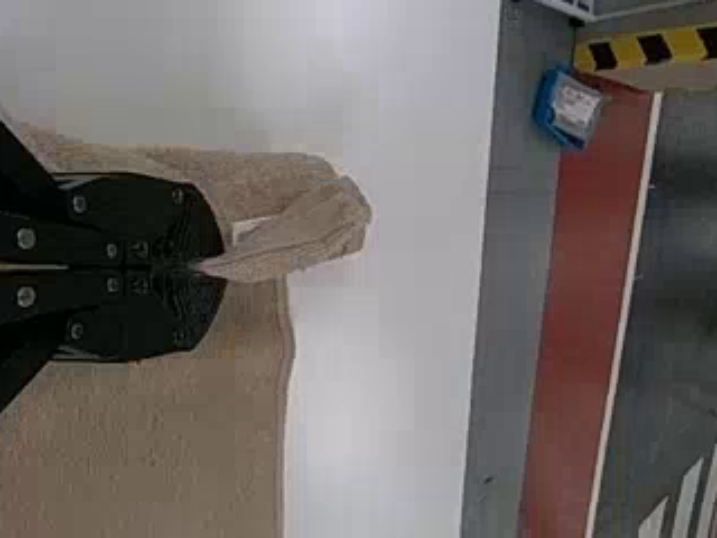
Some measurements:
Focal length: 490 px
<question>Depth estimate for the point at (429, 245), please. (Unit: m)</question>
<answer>~0.39 meters.</answer>
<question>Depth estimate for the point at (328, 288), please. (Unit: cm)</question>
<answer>~34 centimeters.</answer>
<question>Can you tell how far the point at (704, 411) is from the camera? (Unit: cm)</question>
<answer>~434 centimeters.</answer>
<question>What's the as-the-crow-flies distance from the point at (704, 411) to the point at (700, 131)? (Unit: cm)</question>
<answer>~283 centimeters.</answer>
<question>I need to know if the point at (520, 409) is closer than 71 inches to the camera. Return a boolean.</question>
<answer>False</answer>
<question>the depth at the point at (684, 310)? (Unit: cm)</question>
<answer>~340 centimeters.</answer>
